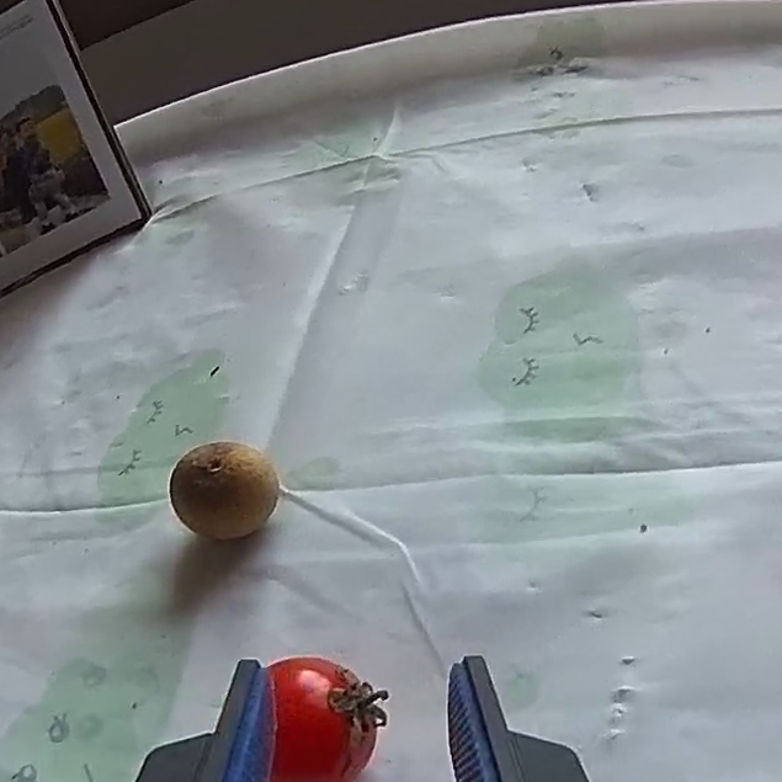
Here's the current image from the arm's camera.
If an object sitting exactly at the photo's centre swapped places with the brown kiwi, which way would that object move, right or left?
left
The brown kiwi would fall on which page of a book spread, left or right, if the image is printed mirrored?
right
